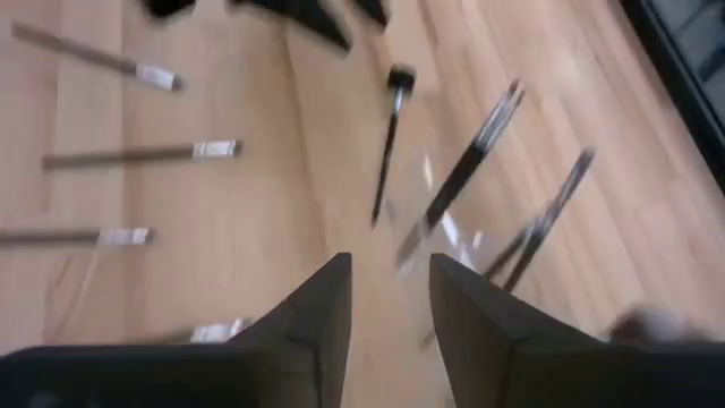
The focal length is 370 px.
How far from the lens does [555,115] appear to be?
0.35 m

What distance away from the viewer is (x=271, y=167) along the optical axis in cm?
29.2

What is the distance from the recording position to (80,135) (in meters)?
0.28

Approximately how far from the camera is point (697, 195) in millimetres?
347

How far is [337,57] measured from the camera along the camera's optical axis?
13.26 inches

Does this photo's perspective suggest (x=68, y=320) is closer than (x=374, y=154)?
Yes

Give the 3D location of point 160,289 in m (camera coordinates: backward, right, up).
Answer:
(-0.250, -0.136, -0.057)

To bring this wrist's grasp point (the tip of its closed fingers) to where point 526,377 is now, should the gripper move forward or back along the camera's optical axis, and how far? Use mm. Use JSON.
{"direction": "back", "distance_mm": 51}

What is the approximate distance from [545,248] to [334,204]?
0.587 ft

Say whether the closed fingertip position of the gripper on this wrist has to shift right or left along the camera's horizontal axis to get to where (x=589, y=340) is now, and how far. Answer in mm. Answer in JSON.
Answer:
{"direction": "right", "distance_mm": 28}

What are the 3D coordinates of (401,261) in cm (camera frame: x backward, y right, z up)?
(-28.3, 3.3, -4.2)

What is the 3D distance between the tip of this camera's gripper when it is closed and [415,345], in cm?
17.7

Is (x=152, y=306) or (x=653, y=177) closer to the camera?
(x=152, y=306)

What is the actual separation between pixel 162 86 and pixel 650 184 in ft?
1.46

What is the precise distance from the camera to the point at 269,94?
31.3cm

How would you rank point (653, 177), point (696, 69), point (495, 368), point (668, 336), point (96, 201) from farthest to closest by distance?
1. point (696, 69)
2. point (653, 177)
3. point (96, 201)
4. point (668, 336)
5. point (495, 368)

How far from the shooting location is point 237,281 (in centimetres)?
26.0

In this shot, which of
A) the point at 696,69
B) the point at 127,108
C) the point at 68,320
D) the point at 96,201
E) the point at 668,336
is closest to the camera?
the point at 668,336

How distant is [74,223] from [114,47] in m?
0.15

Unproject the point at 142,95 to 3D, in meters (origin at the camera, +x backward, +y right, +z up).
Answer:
(-0.295, -0.176, 0.090)

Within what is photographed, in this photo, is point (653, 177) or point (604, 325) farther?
point (653, 177)

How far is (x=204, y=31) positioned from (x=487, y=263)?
0.32 metres

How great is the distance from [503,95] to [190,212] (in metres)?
0.30

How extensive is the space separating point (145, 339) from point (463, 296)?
0.24 meters

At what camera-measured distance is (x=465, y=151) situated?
32.4 cm

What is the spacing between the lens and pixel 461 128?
33.2 cm

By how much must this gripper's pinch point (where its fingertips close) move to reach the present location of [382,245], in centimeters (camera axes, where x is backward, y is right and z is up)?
(-17.5, 0.7, -1.1)
